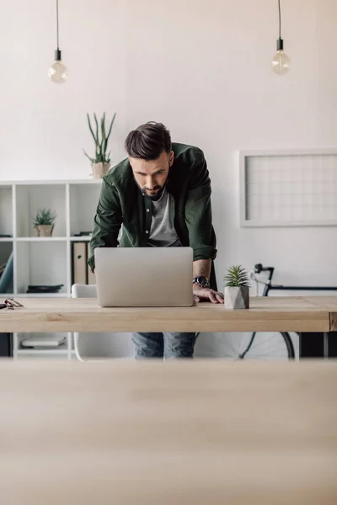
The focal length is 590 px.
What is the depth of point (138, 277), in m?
2.090
